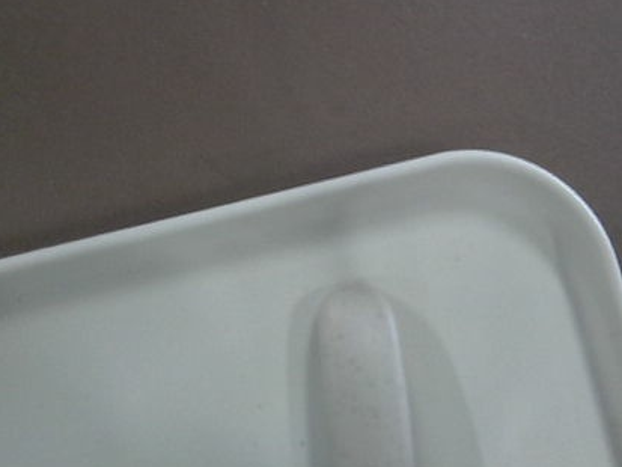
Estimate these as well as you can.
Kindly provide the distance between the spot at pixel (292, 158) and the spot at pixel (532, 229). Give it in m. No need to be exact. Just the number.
0.06

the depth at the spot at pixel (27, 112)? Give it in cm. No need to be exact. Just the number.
17

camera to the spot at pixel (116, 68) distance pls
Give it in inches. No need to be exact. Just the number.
7

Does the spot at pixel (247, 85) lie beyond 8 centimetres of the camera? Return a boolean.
true

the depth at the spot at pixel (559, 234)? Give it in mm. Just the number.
166

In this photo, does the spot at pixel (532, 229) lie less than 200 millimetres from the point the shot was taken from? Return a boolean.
true

